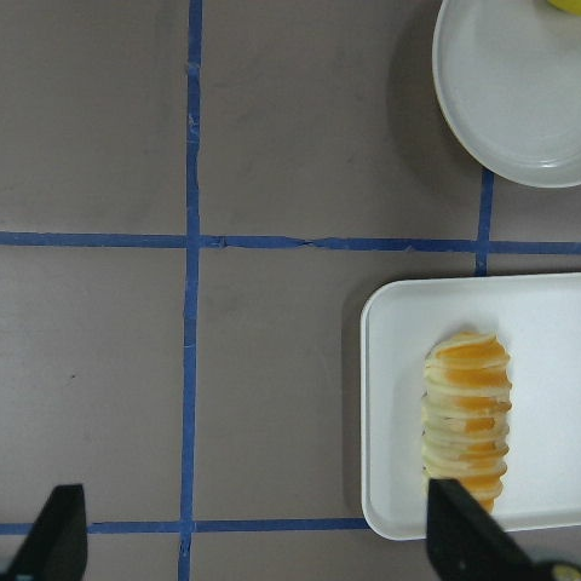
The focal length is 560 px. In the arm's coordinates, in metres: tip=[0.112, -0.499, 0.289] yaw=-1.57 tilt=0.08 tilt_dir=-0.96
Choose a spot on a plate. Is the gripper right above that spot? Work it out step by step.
Plate: pixel (540, 315)
Going straight down, the gripper lands at: (203, 338)
Error right in the image ≈ 0.282 m
Error up in the image ≈ 0.013 m
Image right, in the arm's axes = (cos(yaw), sin(yaw)) = (cos(-1.57), sin(-1.57)) = (0.001, -1.000)
Image up, in the arm's axes = (-sin(yaw), cos(yaw)) = (1.000, 0.001)
Move = error right * image right + error up * image up = 0.282 * (0.001, -1.000) + 0.013 * (1.000, 0.001) = (0.013, -0.282) m
Goal = tip + move = (0.112, -0.499) + (0.013, -0.282) = (0.125, -0.781) m
Distance to move = sqrt(0.013^2 + (-0.282)^2) = 0.282 m
Lined up (within 0.02 m)? 0.282 >= 0.02, so no
